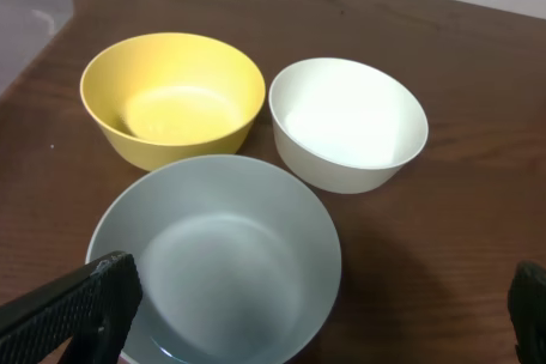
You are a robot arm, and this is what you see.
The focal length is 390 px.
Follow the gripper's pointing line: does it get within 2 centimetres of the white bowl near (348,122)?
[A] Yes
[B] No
[B]
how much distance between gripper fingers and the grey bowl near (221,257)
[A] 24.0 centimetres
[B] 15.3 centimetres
[B]
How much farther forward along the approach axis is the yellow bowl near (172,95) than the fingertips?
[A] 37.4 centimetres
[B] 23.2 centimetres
[B]
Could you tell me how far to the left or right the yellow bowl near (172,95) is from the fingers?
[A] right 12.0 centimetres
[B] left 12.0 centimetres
[B]
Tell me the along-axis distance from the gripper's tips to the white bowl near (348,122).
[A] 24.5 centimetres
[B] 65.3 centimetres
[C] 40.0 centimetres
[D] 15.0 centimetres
[A]
